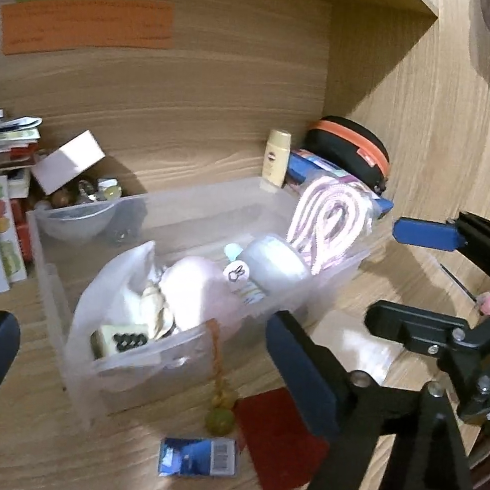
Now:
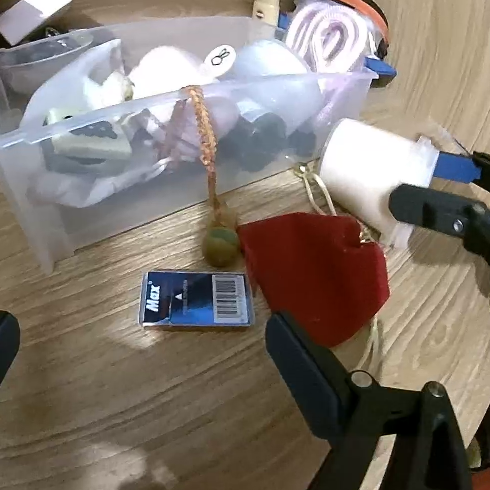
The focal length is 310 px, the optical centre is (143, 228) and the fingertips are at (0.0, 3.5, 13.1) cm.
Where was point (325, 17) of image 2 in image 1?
[330, 196]
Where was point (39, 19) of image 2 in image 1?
[74, 172]
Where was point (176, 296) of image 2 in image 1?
[184, 456]
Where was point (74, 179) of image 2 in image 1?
[116, 378]
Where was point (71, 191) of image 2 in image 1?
[113, 384]
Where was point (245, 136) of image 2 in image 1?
[248, 329]
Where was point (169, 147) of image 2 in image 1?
[189, 351]
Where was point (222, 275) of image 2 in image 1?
[219, 440]
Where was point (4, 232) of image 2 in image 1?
[47, 388]
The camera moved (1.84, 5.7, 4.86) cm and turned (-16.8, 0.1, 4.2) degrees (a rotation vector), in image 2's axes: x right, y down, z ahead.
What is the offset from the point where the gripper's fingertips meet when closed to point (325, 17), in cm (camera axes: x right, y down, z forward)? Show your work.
In image 1: (330, 196)
Lens distortion: too large to triangulate
Estimated depth ≈ 16.9 cm
Right of the camera ≈ 14.3 cm
Down from the camera ≈ -16.6 cm
From the fingertips = (right, down, depth) - fingertips = (14.3, -16.6, 16.9) - (0.0, 3.5, 13.1) = (14.3, -20.1, 3.8) cm
Between the fingers? no
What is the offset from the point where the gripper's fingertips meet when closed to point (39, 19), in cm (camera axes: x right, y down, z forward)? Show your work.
In image 1: (74, 172)
Lens distortion: too large to triangulate
Estimated depth ≈ 22.7 cm
Right of the camera ≈ -9.6 cm
Down from the camera ≈ -19.3 cm
From the fingertips = (right, down, depth) - fingertips = (-9.6, -19.3, 22.7) - (0.0, 3.5, 13.1) = (-9.6, -22.8, 9.6) cm
Between the fingers? no
